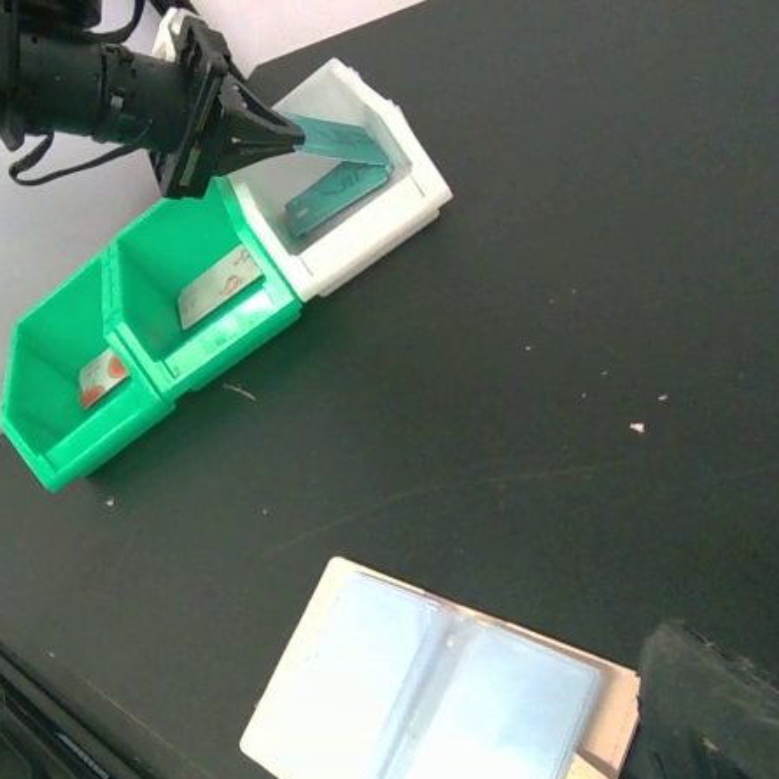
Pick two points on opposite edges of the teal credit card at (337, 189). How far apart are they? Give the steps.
Real size ≈ 8.5 cm
Opposite edges: (287, 222), (376, 165)
Size in the image = √((376 − 287)² + (222 − 165)²) = 106 px
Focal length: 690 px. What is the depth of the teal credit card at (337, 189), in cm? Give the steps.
Distance = focal length × real size / size in the image = 690 × 8.5 / 106 = 55.3 cm
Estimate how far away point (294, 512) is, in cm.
40.1
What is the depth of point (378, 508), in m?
0.366
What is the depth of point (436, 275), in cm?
44.4
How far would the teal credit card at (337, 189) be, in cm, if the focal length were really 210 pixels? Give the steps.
Distance = focal length × real size / size in the image = 210 × 8.5 / 106 = 16.8 cm
